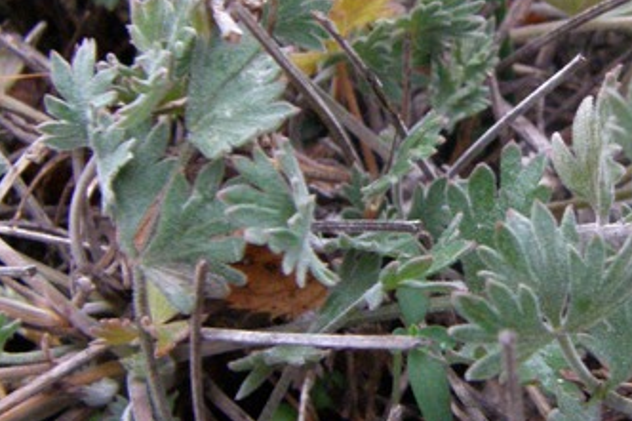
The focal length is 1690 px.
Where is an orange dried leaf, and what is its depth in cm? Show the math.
Position in the image: (273, 288)
Edge pixels: (235, 267), (318, 305)
Apparent size = sqrt((318 - 235)**2 + (305 - 267)**2) = 91 px
Physical size ~ 1.5 cm
Distance from the camera = focal length * physical size / apparent size = 1690 * 1.5 / 91 = 27.9 cm
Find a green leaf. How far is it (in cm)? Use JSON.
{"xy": [547, 282], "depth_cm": 24.3}
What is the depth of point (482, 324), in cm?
24.0
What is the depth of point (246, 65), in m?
0.255
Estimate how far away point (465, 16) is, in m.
0.278
